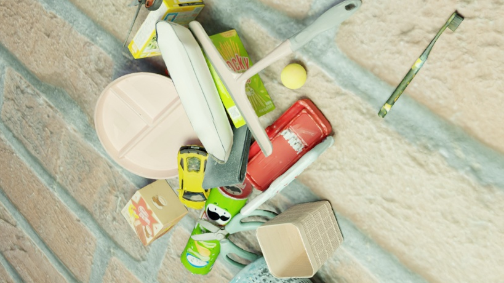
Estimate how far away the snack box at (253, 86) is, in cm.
94.1
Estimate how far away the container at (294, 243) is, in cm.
92.0
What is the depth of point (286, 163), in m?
0.872
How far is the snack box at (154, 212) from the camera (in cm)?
118.5
